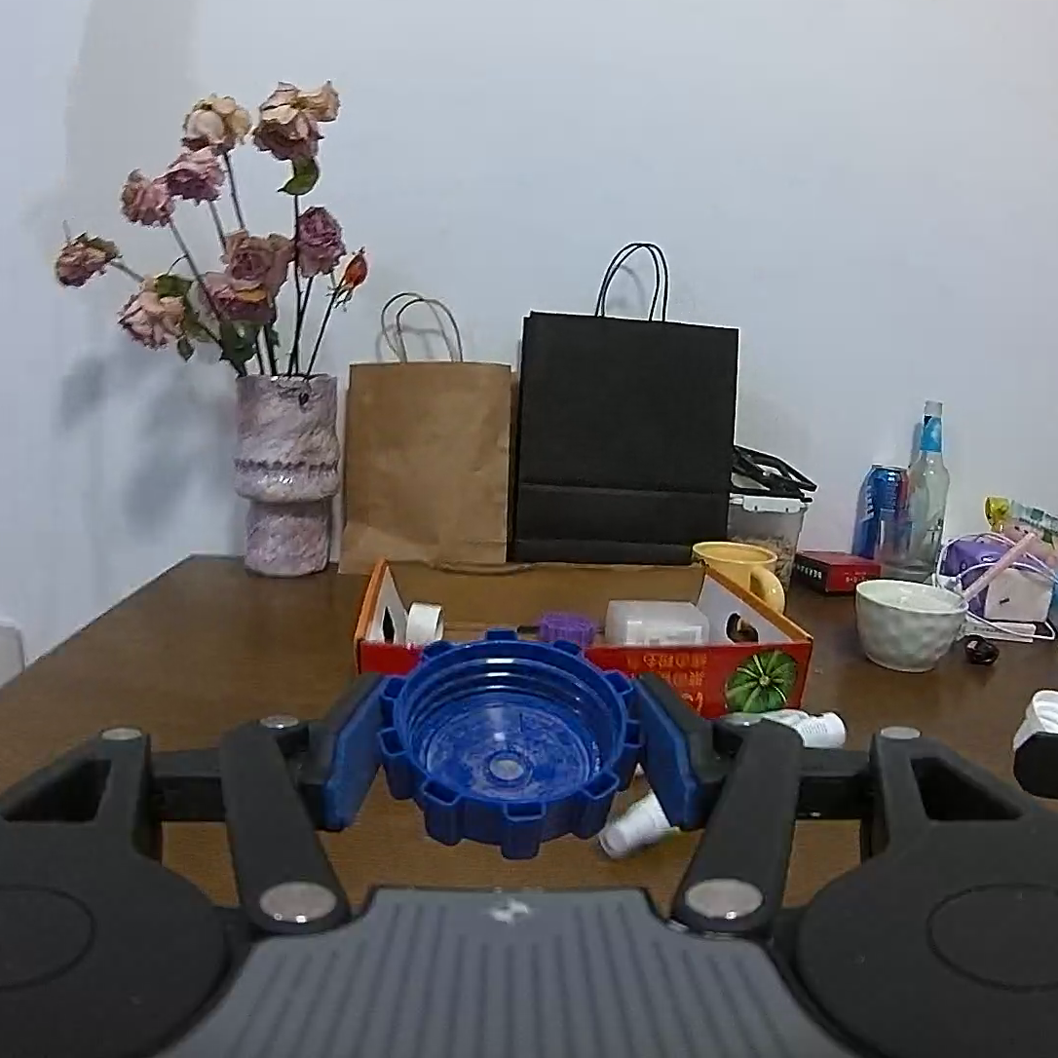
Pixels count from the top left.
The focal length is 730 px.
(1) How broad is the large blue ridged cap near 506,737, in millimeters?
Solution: 47 millimeters
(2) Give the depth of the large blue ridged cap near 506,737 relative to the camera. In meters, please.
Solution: 0.137 meters
